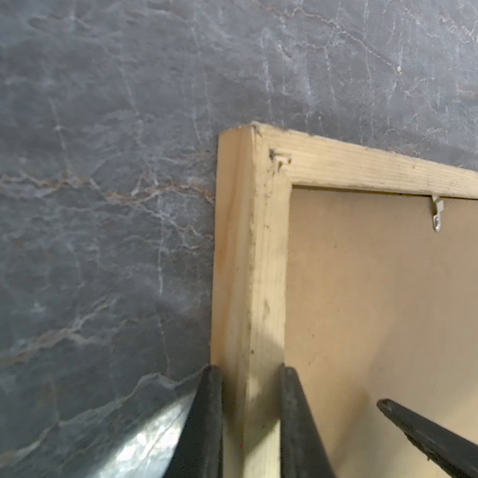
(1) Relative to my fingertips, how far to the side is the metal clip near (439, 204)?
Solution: Right 10.1 centimeters.
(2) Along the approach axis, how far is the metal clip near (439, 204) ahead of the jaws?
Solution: 8.8 centimeters.
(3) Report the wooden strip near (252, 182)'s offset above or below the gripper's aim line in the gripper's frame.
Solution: Up 5.2 centimeters.
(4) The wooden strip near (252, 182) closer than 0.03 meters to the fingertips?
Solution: No.
